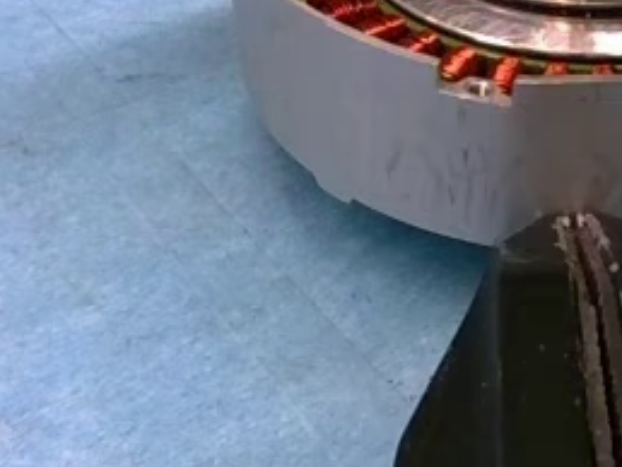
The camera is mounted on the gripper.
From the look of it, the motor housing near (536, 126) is 3.7 in from the camera.
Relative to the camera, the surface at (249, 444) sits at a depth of 4.3 in.
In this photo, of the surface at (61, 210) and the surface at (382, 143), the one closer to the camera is the surface at (382, 143).
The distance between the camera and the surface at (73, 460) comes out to 4.3 in.
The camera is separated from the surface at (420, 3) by 4.3 in.
